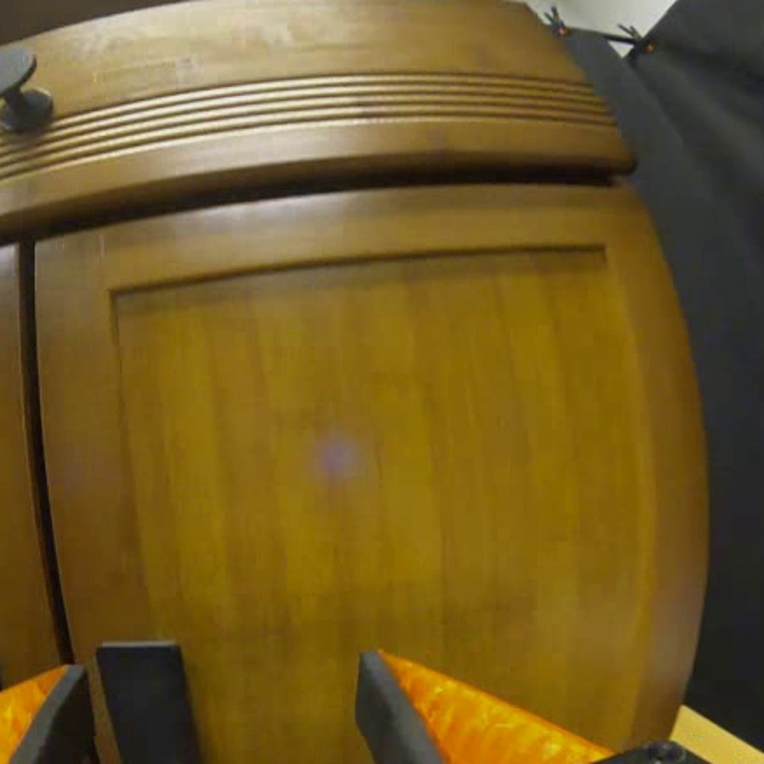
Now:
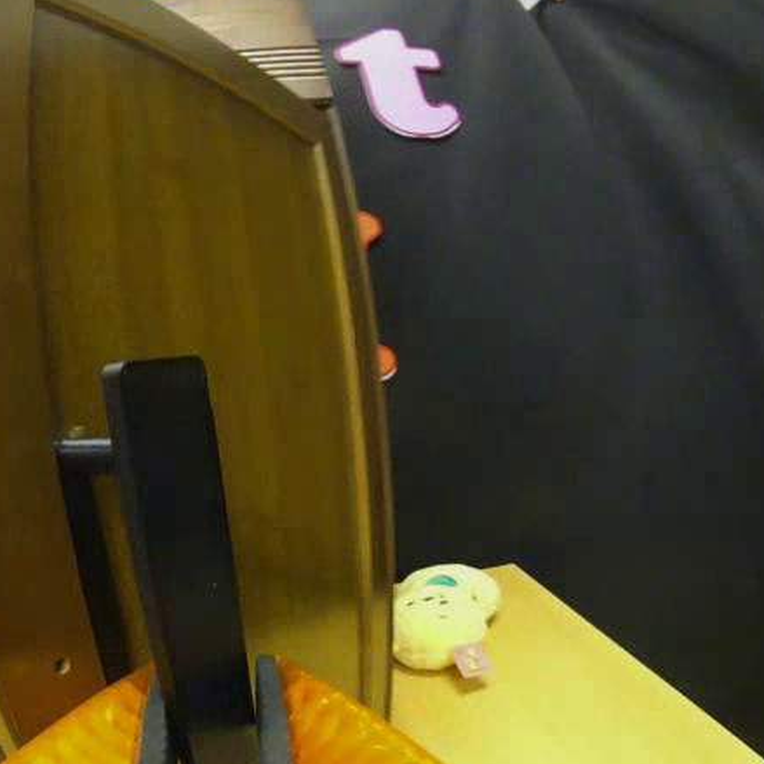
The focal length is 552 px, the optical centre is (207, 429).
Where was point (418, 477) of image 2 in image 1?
hidden
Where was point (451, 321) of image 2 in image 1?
hidden
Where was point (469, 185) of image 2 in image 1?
hidden
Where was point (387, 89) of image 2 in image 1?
hidden
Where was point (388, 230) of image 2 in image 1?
hidden
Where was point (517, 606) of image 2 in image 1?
hidden
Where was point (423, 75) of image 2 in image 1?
hidden
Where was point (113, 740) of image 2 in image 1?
on the gripper
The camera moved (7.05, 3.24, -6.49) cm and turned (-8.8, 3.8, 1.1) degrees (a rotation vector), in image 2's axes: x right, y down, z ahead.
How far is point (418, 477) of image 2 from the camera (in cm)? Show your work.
Match in image 1: hidden, so can't triangulate
Depth ≈ 90.9 cm
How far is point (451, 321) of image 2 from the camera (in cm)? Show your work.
Match in image 1: hidden, so can't triangulate
Depth ≈ 86.8 cm
